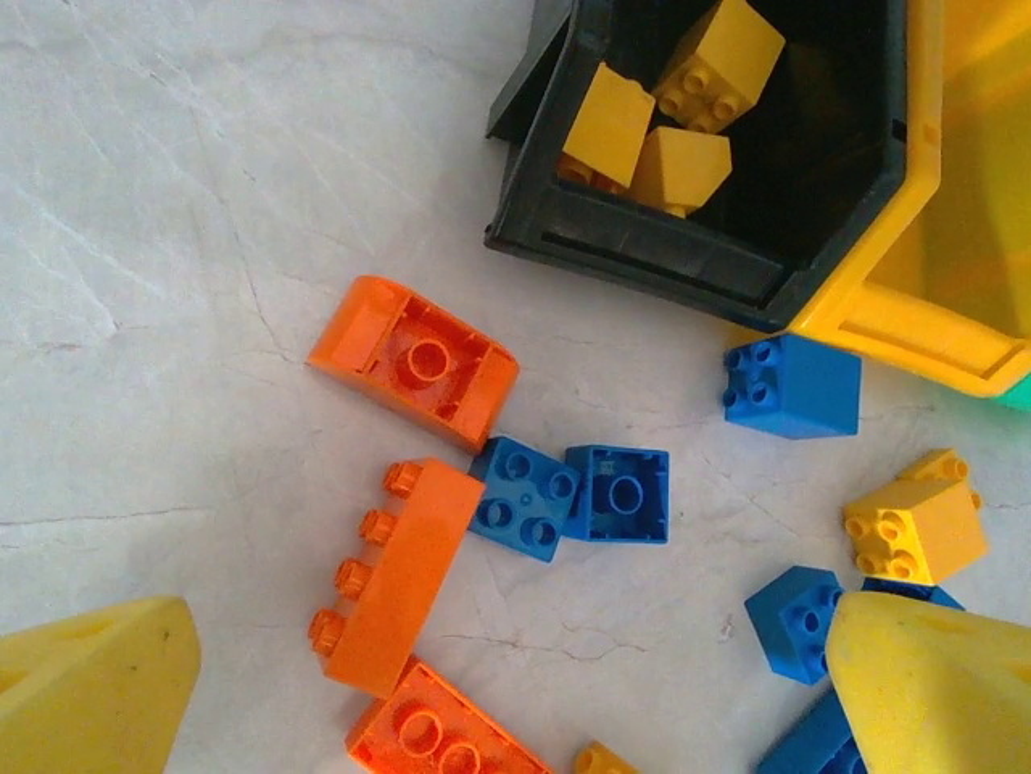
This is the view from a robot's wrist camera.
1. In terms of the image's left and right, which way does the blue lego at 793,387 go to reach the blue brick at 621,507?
left
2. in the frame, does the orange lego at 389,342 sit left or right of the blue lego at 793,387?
left
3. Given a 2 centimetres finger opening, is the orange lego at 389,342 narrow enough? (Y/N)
N
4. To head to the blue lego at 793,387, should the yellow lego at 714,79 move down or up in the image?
down
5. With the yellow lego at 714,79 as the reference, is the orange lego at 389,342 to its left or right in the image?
left
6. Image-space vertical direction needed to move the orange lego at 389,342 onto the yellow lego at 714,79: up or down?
up
